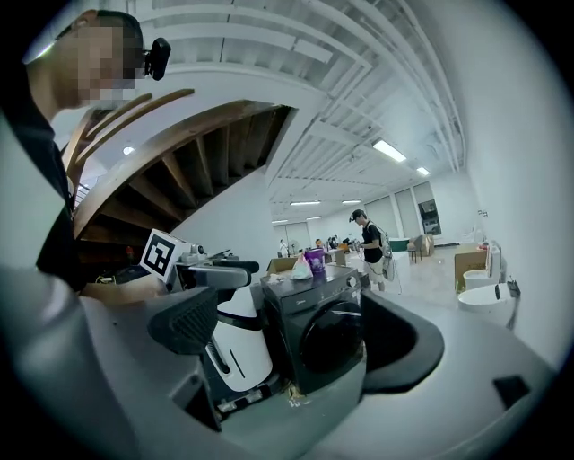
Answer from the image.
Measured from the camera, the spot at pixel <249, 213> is 6.6 ft away.
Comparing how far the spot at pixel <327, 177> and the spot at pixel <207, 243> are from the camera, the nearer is the spot at pixel <207, 243>.
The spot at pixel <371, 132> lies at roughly 5.6 ft from the camera.
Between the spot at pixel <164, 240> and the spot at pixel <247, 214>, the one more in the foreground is the spot at pixel <164, 240>.
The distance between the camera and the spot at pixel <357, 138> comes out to 5.9 ft.
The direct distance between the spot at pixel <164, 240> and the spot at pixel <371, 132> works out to 8.7 ft.
